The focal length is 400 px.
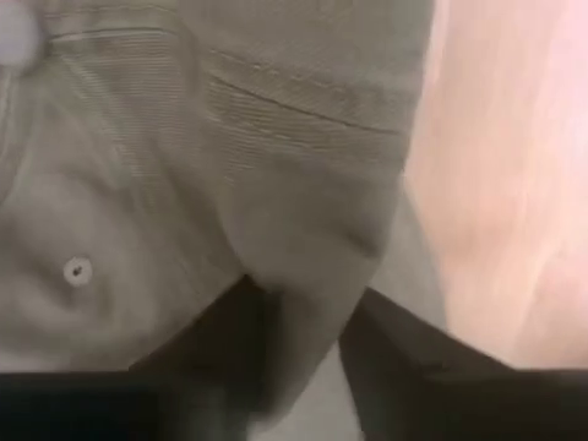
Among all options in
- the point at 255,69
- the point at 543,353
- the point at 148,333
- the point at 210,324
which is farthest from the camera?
the point at 543,353

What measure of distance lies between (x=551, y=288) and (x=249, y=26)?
15.2 cm

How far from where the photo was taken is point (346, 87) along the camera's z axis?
9.7cm

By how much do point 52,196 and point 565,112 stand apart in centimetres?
15.9

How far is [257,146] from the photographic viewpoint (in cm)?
10.0

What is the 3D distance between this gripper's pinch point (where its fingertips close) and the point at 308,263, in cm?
1.4

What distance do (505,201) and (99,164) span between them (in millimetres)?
135

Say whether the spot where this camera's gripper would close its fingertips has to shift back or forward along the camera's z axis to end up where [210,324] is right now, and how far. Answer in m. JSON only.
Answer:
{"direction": "back", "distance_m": 0.037}

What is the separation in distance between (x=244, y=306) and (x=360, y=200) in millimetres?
41

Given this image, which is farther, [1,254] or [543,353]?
[543,353]

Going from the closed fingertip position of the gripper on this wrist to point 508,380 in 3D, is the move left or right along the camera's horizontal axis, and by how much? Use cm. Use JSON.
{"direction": "right", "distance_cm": 2.1}

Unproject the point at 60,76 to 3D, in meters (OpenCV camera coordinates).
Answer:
(-0.065, -0.040, 0.106)

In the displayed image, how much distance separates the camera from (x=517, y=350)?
0.597 feet

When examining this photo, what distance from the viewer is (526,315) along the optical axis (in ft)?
0.56

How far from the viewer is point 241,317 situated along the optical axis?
77 millimetres

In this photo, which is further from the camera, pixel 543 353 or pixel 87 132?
pixel 543 353

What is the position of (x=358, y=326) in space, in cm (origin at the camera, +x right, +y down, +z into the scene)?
(1.3, 2.2, 8.5)

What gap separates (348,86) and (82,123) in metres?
0.08

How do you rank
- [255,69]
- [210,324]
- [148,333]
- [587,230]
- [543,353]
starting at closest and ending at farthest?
[210,324], [255,69], [148,333], [587,230], [543,353]

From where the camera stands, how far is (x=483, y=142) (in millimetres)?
132

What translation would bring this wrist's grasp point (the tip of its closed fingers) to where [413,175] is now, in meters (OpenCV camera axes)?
(0.038, -0.034, 0.027)

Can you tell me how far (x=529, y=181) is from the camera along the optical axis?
14.0cm

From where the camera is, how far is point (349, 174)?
0.334 ft

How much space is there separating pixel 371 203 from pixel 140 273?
0.07m

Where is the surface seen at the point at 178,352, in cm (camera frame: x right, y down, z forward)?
(-1.8, 2.1, 6.2)

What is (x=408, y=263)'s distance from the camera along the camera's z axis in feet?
0.44

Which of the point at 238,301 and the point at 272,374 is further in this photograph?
the point at 272,374
